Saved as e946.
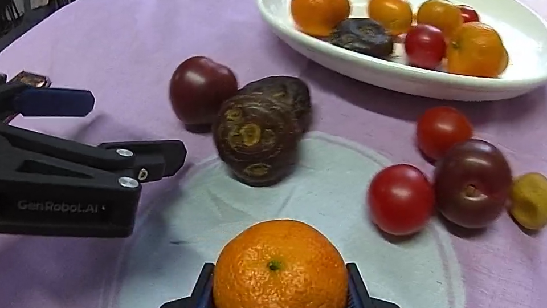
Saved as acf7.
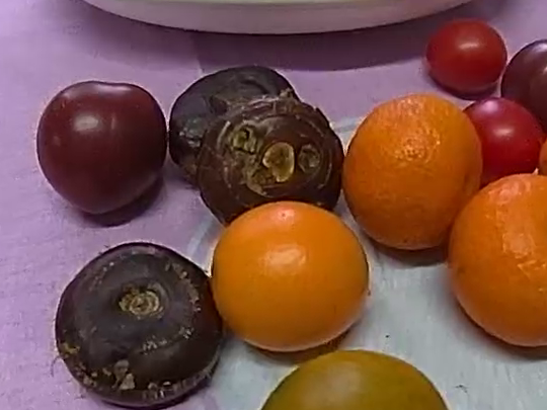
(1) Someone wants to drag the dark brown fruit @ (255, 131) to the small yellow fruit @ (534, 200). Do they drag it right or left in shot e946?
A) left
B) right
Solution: B
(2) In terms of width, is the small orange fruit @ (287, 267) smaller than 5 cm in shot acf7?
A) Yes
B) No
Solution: A
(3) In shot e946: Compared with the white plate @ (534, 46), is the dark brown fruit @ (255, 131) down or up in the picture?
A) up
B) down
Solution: B
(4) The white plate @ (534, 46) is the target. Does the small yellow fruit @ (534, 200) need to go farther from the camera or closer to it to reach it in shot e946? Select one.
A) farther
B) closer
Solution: A
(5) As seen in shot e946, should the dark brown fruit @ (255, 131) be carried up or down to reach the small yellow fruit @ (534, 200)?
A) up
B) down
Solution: B
